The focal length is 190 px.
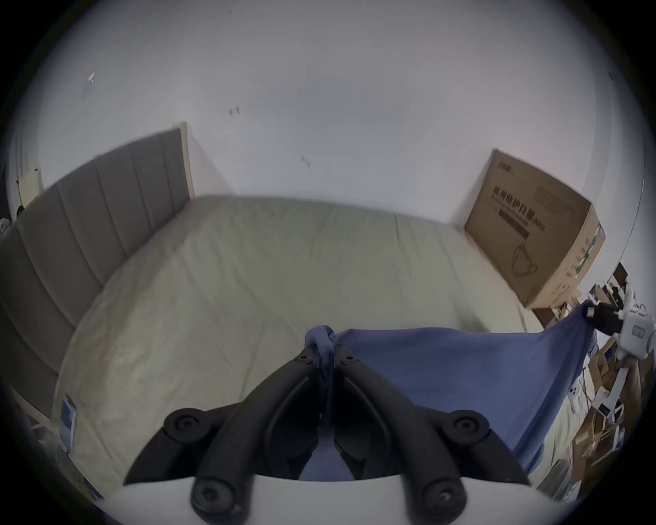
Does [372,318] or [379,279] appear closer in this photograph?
[372,318]

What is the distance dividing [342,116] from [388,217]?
48.4 cm

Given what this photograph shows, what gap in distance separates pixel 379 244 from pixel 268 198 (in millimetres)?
537

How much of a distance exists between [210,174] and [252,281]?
70.8cm

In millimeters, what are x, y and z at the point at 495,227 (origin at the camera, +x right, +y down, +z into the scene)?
(812, -175, 706)

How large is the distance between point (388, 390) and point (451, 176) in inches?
41.30

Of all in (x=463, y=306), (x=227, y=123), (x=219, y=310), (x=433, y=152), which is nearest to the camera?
(x=219, y=310)

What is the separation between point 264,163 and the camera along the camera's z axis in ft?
2.53

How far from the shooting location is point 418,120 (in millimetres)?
629

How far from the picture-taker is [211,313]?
359 mm

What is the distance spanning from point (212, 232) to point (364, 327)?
0.56 m

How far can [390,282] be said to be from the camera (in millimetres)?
504

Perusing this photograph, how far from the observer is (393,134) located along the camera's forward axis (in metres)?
0.68

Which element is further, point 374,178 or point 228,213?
point 374,178

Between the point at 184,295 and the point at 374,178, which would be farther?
the point at 374,178

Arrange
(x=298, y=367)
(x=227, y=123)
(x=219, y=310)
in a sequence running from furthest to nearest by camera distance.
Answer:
1. (x=227, y=123)
2. (x=219, y=310)
3. (x=298, y=367)

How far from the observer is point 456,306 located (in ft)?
1.52

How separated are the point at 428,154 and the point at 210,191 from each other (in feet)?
3.54

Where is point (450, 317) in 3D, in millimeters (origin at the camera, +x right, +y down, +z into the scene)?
(318, 141, 431)

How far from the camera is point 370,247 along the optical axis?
2.035 feet

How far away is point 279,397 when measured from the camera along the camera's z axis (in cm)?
6.0

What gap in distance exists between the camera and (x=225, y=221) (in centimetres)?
63.9

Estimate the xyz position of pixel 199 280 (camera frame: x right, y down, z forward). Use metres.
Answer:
(-0.322, 0.043, 0.418)
